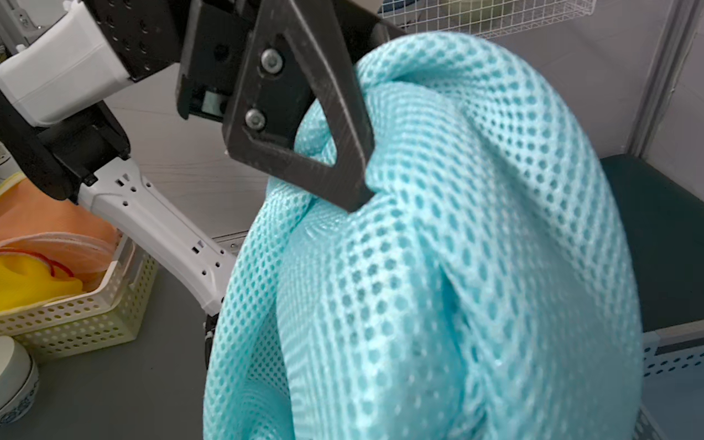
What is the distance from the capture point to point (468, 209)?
78 mm

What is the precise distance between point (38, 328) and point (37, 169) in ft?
1.191

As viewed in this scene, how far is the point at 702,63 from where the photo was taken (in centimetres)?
71.8

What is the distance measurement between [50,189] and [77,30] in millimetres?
173

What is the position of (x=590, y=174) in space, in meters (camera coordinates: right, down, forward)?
(0.056, -0.009, 0.092)

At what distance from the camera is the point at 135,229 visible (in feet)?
1.312

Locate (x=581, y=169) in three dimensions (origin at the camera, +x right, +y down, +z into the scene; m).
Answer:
(0.054, -0.011, 0.092)

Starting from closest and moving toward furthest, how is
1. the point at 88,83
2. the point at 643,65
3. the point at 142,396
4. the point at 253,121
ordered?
the point at 253,121, the point at 88,83, the point at 142,396, the point at 643,65

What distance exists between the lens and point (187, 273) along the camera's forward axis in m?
0.430

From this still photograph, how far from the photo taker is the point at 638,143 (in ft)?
2.551

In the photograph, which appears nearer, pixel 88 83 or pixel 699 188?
pixel 88 83

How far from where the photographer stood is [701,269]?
0.656 m

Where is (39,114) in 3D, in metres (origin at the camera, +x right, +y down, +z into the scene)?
(-0.263, -0.082, 0.307)

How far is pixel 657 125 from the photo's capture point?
0.792 meters

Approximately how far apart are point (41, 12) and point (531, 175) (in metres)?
0.748

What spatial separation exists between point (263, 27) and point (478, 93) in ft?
0.255

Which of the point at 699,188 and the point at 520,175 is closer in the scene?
the point at 520,175

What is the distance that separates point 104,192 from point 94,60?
0.490 feet

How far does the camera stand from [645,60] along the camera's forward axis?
0.692m

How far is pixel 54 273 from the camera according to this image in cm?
57.1

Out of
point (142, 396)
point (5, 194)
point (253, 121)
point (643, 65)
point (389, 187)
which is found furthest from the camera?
point (643, 65)

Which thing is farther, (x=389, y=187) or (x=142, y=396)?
(x=142, y=396)

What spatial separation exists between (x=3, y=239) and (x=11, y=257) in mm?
30
